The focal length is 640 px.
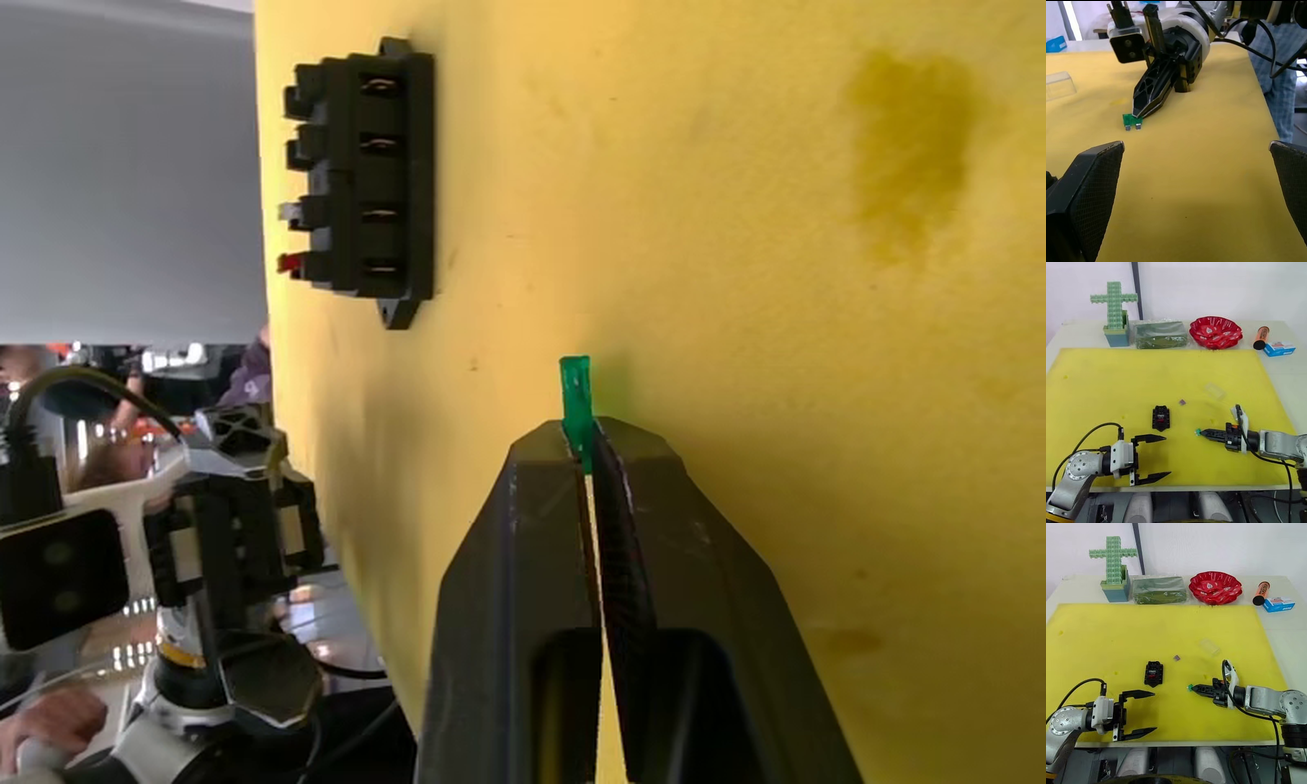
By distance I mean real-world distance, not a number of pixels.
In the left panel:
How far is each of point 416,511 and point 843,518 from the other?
157 mm

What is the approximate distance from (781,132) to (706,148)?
0.01 meters

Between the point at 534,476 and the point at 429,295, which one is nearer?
the point at 534,476

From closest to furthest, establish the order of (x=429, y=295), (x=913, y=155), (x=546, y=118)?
(x=913, y=155) < (x=546, y=118) < (x=429, y=295)

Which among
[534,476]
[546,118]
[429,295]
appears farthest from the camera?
[429,295]

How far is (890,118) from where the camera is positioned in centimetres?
6.2

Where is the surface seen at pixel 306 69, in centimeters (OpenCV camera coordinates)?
(-5.6, -8.0, 16.2)

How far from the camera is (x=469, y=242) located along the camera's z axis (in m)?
0.15

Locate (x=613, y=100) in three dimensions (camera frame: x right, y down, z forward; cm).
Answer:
(1.3, -4.4, 9.9)

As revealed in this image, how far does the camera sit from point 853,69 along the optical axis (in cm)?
6.4

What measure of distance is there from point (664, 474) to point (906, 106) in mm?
47

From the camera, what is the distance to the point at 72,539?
0.21m

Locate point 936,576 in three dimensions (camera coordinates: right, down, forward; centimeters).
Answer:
(4.0, 1.8, 6.2)

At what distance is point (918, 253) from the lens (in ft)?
0.20

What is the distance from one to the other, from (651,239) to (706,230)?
1.1 cm

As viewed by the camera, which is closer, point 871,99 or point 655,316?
point 871,99

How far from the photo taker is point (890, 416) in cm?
6.4

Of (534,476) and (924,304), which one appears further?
(534,476)

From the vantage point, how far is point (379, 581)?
26.0cm

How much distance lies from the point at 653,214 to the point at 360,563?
9.61 inches

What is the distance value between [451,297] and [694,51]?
0.10 m

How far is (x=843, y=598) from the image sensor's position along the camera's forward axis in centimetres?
7.1

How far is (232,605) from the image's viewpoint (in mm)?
231
